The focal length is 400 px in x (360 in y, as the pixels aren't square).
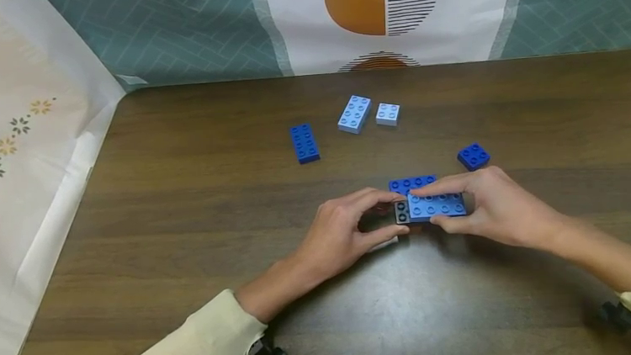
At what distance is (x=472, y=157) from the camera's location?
0.525 metres

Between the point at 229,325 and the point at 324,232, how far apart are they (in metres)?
0.138

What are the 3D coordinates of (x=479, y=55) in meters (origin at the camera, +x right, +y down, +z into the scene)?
(0.268, -0.221, 0.608)

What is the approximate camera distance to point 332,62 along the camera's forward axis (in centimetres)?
64.4

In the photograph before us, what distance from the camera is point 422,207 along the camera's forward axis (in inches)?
17.75

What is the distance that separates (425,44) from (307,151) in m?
0.262

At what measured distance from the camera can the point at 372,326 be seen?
1.589 feet

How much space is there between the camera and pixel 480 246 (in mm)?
500

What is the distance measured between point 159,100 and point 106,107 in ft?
0.276

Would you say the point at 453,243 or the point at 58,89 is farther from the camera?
the point at 58,89

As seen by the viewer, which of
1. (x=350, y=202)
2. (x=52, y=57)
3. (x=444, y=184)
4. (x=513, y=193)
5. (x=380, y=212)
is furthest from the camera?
(x=52, y=57)

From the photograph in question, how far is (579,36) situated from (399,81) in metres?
0.292

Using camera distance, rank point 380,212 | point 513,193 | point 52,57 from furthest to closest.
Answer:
point 52,57, point 380,212, point 513,193

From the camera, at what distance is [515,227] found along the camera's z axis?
0.373 metres

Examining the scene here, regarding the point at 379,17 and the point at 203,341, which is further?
the point at 379,17

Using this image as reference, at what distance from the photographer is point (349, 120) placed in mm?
599

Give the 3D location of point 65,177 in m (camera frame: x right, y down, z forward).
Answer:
(-0.375, -0.004, 0.647)

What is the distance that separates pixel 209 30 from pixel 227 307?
0.422 m

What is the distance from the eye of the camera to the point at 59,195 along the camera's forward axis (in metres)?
0.632

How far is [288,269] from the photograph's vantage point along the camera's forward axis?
0.459 m

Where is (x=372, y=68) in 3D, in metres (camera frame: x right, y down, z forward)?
(0.099, -0.210, 0.662)

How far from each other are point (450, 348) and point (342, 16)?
0.488 meters

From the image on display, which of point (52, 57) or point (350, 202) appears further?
point (52, 57)
